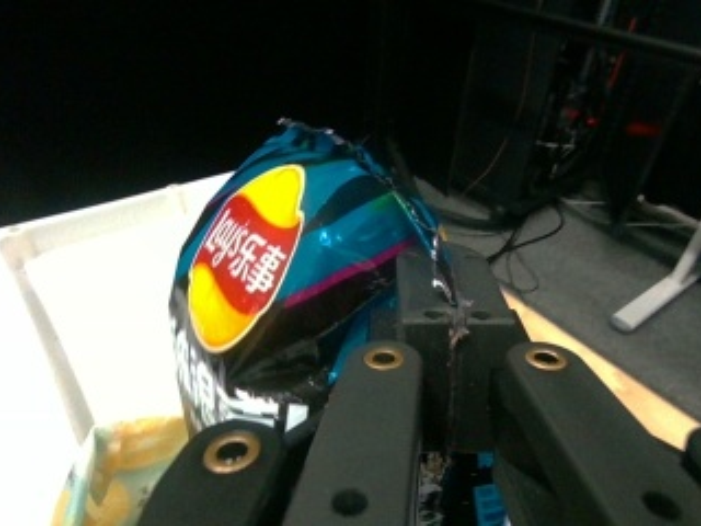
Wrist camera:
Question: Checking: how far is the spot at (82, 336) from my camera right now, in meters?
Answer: The range from the camera to the spot at (82, 336) is 0.45 m.

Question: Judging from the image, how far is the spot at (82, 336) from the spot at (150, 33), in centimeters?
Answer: The distance of the spot at (82, 336) from the spot at (150, 33) is about 103 cm.

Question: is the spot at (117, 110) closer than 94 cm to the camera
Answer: No.

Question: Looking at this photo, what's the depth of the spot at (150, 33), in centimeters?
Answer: The spot at (150, 33) lies at roughly 122 cm from the camera.

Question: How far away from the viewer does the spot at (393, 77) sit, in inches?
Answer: Measured from the camera, the spot at (393, 77) is 60 in away.

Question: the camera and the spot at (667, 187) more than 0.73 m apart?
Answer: Yes.

